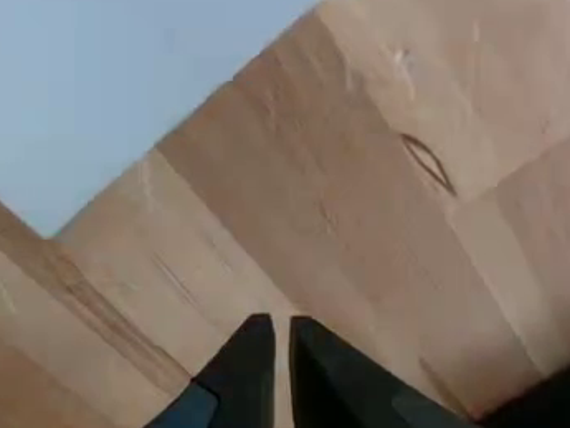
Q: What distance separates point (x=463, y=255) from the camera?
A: 14.6 cm.
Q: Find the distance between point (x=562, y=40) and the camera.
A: 12.7 cm.
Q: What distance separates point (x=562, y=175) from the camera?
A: 14.2 cm.
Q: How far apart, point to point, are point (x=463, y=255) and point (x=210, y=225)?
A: 6.8 cm.
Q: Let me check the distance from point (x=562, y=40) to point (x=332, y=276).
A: 7.5 cm.
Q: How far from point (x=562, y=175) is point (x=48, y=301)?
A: 13.2 cm.
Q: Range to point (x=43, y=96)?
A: 10.7 cm.
